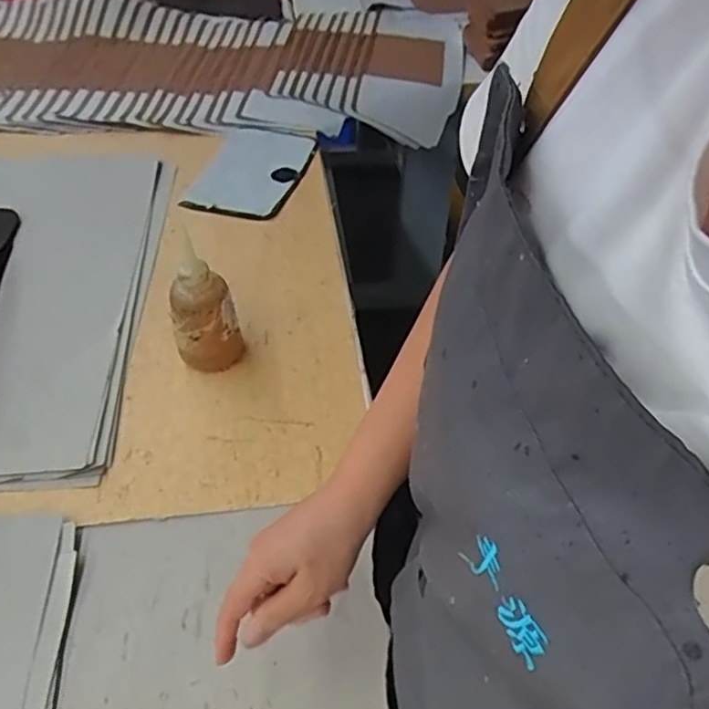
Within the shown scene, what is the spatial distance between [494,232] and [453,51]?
1.021 metres

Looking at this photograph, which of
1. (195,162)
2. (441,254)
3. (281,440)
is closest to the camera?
(281,440)

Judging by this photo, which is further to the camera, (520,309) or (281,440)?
(281,440)

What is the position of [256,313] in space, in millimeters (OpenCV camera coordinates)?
(-108, -45, 714)

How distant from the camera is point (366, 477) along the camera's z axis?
41.4 centimetres

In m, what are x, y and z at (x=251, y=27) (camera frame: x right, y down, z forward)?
(-0.187, -0.591, 1.165)

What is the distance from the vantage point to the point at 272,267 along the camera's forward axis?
760 millimetres

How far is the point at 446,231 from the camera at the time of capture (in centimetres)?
152.8

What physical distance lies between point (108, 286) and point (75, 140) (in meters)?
0.268

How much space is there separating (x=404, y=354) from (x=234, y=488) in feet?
0.728

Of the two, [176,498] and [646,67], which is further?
[176,498]

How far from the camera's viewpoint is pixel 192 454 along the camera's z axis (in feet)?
1.939

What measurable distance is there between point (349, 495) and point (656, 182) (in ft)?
0.917

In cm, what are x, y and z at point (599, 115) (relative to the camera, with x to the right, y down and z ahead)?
(7.7, -7.5, 20.5)

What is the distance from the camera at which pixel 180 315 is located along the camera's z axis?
2.019ft

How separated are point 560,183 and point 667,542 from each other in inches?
4.55

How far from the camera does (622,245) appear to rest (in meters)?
0.188

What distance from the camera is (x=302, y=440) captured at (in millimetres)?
608

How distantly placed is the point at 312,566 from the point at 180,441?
9.87 inches

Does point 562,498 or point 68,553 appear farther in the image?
point 68,553

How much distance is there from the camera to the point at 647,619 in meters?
0.146

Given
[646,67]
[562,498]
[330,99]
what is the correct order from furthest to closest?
[330,99] > [646,67] > [562,498]

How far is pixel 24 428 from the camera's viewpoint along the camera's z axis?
62.4 cm
